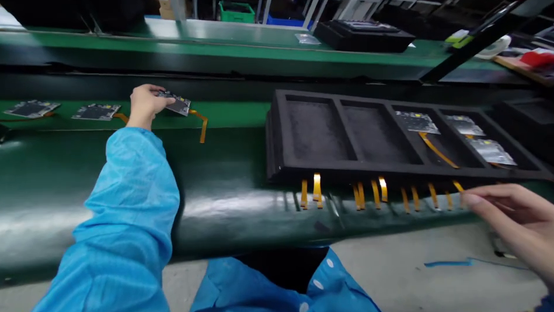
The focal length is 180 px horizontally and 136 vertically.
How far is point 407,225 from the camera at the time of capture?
0.463m

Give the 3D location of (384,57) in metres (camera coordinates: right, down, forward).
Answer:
(0.521, -0.646, 0.906)

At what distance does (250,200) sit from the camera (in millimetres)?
386

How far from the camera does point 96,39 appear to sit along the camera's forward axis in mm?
565

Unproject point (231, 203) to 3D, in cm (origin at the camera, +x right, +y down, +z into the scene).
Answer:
(-9.5, 12.4, 37.3)

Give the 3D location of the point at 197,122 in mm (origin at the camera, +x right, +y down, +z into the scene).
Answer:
(-214, -118, 448)

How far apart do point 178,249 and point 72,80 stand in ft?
2.217

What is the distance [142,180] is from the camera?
0.276m

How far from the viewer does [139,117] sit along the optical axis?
11.93 inches

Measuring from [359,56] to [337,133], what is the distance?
0.770m

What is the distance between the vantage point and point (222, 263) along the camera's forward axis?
46.9cm

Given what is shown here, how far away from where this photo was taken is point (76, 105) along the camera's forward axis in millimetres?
389

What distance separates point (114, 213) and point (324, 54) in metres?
1.007

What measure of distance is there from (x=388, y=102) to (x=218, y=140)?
0.389m

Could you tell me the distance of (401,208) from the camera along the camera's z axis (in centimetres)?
48.2

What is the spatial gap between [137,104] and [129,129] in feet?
0.275

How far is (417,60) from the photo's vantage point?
1015mm
